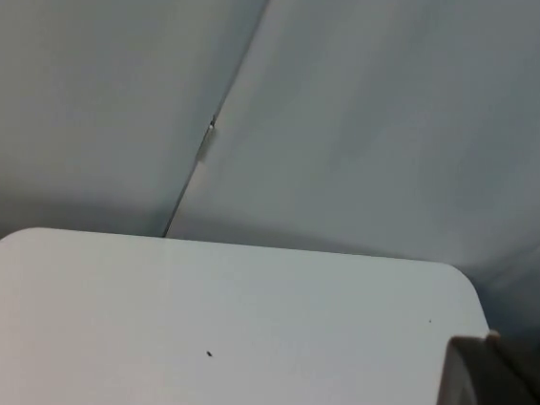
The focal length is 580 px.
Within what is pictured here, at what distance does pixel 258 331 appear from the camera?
0.540m

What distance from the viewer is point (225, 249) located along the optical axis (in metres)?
0.581

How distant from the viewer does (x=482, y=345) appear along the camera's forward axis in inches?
4.42

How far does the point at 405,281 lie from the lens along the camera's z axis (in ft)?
2.113

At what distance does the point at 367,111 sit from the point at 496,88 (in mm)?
101

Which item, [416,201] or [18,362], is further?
[416,201]

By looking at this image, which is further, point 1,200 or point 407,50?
point 1,200

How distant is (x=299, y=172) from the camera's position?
533 mm

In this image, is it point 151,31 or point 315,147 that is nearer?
point 151,31

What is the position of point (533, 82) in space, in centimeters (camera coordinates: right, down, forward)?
(20.6, -9.3, 46.4)

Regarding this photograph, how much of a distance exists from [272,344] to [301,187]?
0.490ft

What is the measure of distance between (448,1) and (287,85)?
12.4 cm

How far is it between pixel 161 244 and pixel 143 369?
0.125 m

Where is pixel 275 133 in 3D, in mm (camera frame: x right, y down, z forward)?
(4, -58, 488)

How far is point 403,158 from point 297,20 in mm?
185

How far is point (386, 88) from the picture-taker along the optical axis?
18.01 inches

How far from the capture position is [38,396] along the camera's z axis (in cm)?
44.1

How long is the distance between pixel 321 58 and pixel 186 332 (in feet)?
0.859

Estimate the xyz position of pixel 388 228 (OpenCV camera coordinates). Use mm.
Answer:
(125, 28, 616)

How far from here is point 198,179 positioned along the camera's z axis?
0.530m

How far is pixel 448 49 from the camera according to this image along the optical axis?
0.432 metres
